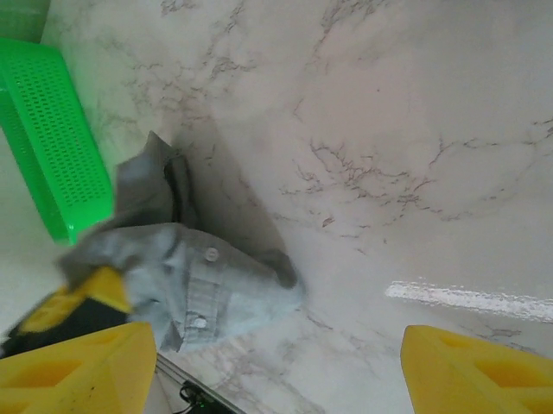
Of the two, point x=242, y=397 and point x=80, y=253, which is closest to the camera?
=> point x=80, y=253
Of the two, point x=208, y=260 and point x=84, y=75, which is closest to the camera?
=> point x=208, y=260
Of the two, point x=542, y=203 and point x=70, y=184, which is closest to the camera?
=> point x=542, y=203
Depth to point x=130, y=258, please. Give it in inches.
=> 10.6 in
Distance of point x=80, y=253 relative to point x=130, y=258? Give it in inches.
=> 1.4 in
